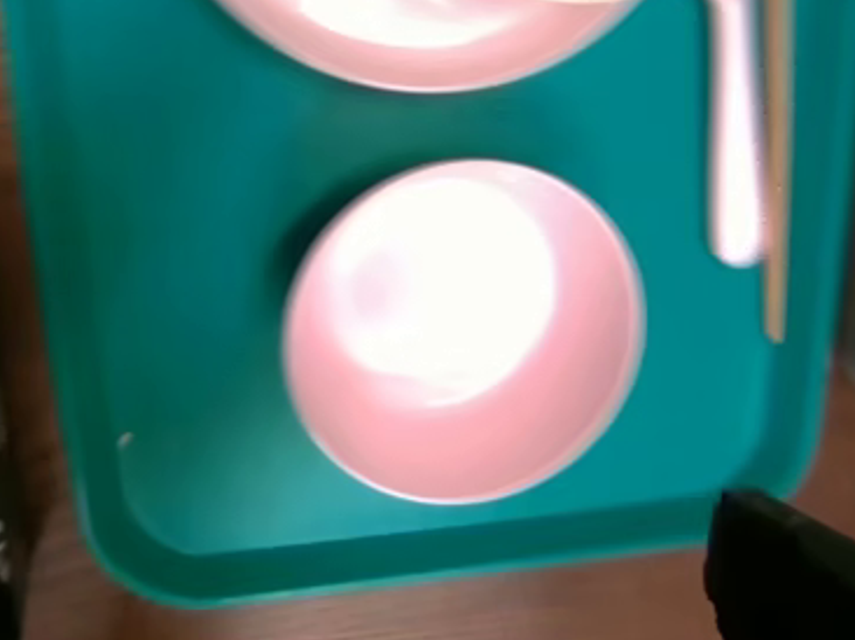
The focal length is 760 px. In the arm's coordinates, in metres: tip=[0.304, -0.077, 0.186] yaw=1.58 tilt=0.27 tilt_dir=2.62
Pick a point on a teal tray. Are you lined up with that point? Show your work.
Teal tray: at (199, 148)
Going straight down, the gripper lands at: (275, 224)
Error right in the image ≈ -0.027 m
Error up in the image ≈ 0.028 m
Image right, in the arm's axes = (cos(yaw), sin(yaw)) = (cos(1.58), sin(1.58)) = (-0.009, 1.000)
Image up, in the arm's axes = (-sin(yaw), cos(yaw)) = (-1.000, -0.009)
Move = error right × image right + error up × image up = -0.027 × (-0.009, 1.000) + 0.028 × (-1.000, -0.009) = (-0.028, -0.027) m
New position = tip + move = (0.304, -0.077) + (-0.028, -0.027) = (0.276, -0.104) m
Distance to move = √((-0.028)² + (-0.027)²) = 0.039 m
Lined up (within 0.02 m)? 0.039 ≥ 0.02, so no
